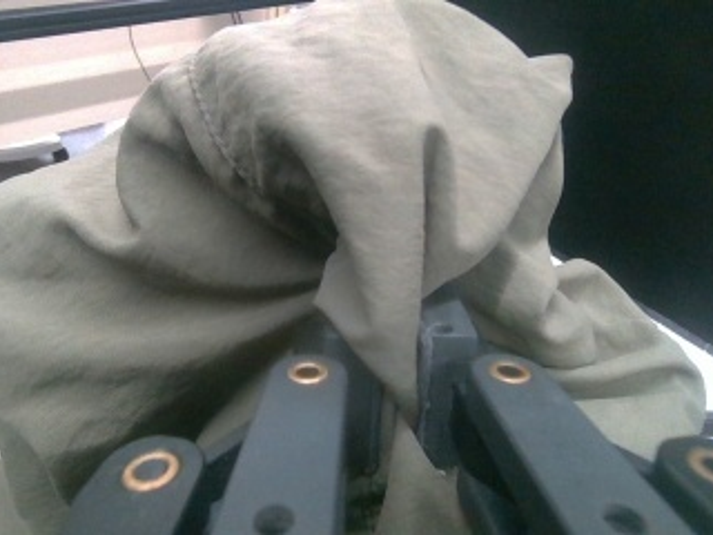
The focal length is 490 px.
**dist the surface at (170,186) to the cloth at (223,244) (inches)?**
Roughly 0.7 inches.

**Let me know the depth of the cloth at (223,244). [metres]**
0.100 metres from the camera.

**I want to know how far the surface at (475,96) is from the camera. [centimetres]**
That's 9.9 centimetres.

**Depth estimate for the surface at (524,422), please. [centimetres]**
Roughly 6.3 centimetres.

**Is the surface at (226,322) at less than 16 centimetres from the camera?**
Yep.

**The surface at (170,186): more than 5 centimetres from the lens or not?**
Yep.

